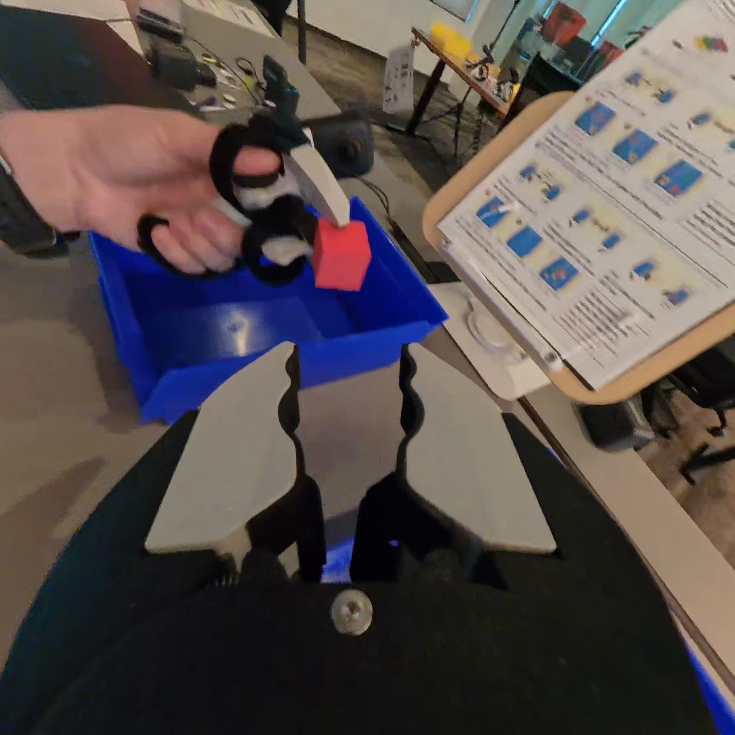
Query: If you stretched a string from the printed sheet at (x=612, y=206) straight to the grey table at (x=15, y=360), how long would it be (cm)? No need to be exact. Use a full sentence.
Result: In the real scene, the printed sheet at (x=612, y=206) and the grey table at (x=15, y=360) are separated by 60 centimetres, point to point.
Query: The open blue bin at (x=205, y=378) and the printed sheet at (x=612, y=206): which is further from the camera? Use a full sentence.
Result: Measured from the camera, the farther of the open blue bin at (x=205, y=378) and the printed sheet at (x=612, y=206) is the printed sheet.
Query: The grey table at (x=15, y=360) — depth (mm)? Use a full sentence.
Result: The grey table at (x=15, y=360) lies at roughly 270 millimetres from the camera.
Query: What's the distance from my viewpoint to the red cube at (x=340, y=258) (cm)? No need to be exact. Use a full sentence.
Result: In this image, the depth of the red cube at (x=340, y=258) is roughly 18 centimetres.
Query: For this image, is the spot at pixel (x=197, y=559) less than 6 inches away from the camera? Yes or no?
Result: yes
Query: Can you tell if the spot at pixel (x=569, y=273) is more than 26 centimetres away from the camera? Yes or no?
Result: yes
